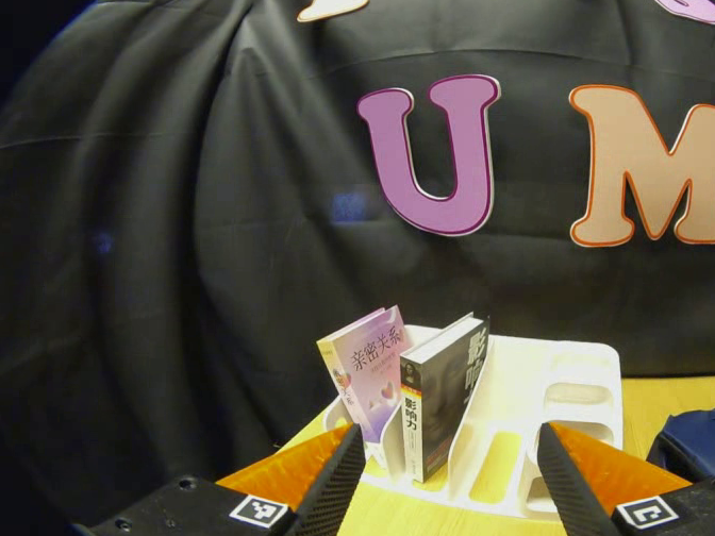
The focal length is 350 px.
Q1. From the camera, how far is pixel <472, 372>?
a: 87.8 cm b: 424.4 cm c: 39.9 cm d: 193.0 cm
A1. c

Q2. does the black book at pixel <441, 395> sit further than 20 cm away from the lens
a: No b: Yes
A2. b

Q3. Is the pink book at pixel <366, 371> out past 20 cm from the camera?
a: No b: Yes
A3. b

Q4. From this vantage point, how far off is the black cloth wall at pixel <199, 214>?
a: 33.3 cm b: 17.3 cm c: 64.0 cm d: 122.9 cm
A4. c

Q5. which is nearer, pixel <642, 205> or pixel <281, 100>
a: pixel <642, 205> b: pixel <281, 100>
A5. a

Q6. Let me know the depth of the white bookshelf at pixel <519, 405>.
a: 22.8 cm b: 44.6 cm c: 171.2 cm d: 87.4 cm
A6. b

